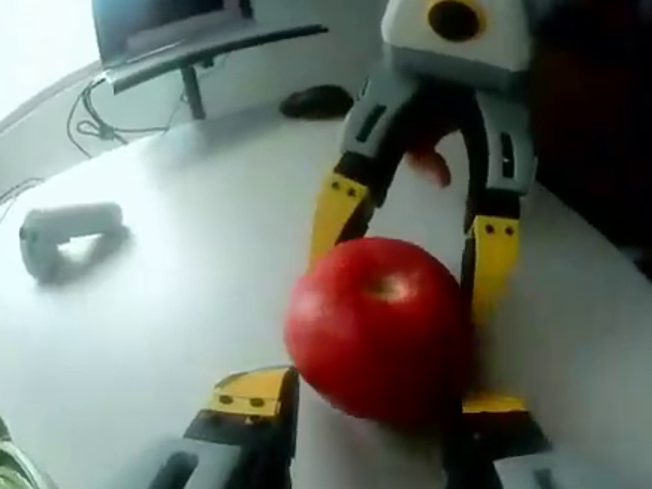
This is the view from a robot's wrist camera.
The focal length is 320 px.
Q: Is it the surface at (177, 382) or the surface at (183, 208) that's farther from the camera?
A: the surface at (183, 208)
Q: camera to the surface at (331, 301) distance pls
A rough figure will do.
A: 10 centimetres
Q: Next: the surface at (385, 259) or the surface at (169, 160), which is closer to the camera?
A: the surface at (385, 259)
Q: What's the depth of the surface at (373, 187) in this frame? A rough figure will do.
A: 15 centimetres
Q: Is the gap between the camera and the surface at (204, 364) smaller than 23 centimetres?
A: yes
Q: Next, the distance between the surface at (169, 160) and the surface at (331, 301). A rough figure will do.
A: 34 centimetres
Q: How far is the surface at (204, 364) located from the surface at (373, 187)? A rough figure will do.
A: 12 centimetres
